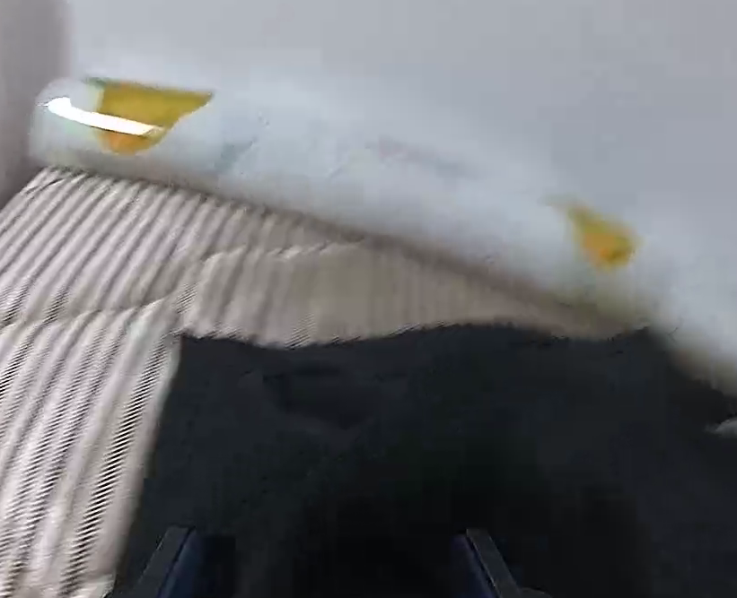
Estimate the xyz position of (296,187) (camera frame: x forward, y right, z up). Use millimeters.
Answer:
(252, -33, 52)

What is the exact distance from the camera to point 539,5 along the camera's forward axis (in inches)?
9.93

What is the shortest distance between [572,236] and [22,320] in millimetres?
251

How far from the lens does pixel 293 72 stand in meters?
0.275

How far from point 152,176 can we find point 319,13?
11.9cm

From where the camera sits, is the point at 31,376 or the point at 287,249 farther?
the point at 287,249

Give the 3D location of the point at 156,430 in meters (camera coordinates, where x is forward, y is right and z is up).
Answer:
(0.156, -0.065, -0.039)

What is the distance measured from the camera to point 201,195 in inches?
9.95

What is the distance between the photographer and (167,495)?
13.6cm

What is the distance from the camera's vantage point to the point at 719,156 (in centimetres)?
29.5

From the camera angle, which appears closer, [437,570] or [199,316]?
[437,570]

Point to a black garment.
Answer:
(515, 456)

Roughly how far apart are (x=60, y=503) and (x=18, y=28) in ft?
0.874

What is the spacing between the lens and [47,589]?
0.357ft

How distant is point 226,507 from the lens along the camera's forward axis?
0.441 ft

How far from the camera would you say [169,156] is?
0.784 ft

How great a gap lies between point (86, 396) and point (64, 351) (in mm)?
22

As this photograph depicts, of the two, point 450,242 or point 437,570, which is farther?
point 450,242
